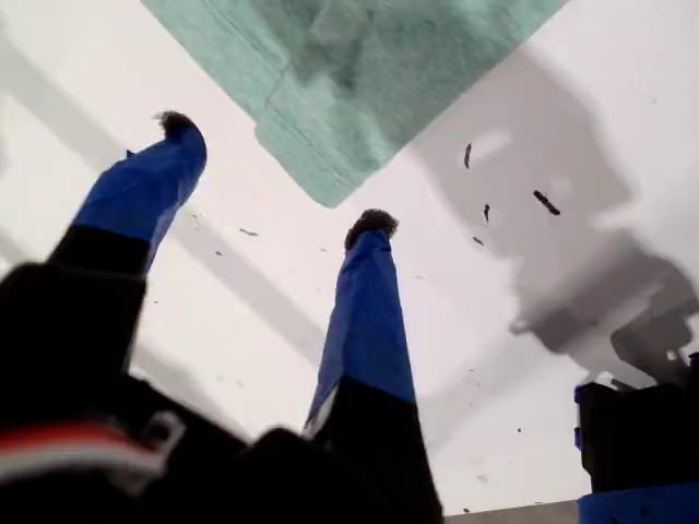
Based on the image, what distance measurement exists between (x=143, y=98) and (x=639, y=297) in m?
0.241

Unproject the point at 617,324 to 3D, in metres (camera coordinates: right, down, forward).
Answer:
(0.127, 0.029, 0.252)

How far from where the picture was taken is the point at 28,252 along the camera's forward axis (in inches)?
14.23

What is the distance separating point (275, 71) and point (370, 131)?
0.151 ft

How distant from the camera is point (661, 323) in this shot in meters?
0.245

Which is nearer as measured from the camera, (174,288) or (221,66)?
(221,66)

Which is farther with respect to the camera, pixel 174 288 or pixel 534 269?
pixel 174 288

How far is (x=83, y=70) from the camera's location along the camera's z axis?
25.0cm

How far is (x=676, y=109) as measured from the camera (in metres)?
0.184

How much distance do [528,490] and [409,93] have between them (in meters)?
0.290

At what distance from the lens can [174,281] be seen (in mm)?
334

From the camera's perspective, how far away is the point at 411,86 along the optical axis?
208 millimetres

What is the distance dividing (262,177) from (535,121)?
0.414ft

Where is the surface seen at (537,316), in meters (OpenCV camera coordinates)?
(0.094, 0.027, 0.264)

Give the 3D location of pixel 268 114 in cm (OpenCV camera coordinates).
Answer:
(-3.4, -6.5, 23.5)

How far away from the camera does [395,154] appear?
22.9 cm

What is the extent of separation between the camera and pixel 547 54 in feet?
0.607

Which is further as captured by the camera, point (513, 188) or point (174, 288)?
point (174, 288)

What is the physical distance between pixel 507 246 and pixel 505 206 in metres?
0.022

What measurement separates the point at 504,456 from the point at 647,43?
265mm

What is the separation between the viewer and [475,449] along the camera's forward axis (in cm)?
35.5
